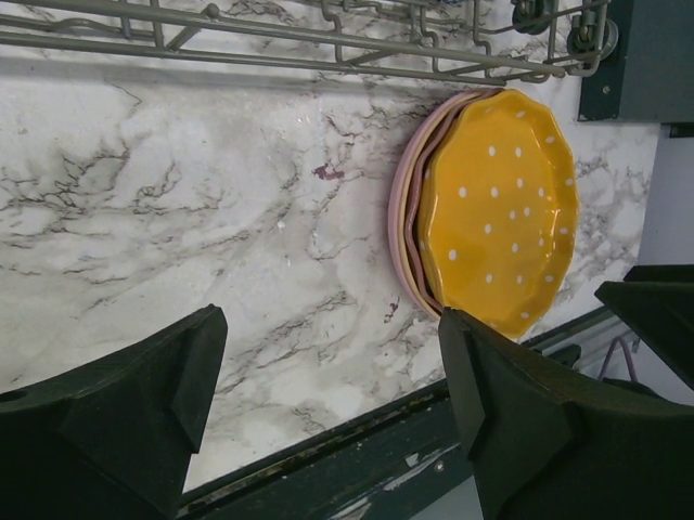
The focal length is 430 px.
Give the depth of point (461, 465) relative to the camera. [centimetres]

~48.1 cm

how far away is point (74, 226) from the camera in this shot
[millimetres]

~217 mm

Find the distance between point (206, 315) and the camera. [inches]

~5.1 in

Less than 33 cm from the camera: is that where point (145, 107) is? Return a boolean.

True

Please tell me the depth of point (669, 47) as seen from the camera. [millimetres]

~478 mm

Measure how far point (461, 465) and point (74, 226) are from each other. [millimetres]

~451 mm

